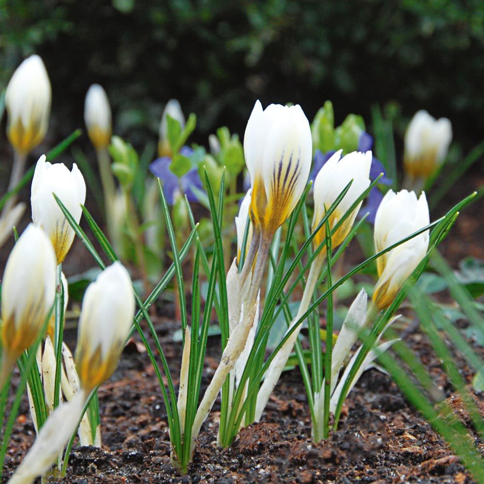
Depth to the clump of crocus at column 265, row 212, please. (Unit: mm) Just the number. 299
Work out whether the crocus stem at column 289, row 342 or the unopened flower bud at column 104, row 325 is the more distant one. crocus stem
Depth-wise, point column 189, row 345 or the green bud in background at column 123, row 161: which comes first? point column 189, row 345
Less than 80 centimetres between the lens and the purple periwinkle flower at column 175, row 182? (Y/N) Y.
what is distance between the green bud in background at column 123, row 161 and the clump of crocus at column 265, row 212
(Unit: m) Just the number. 0.216
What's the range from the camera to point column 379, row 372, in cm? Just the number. 41.8
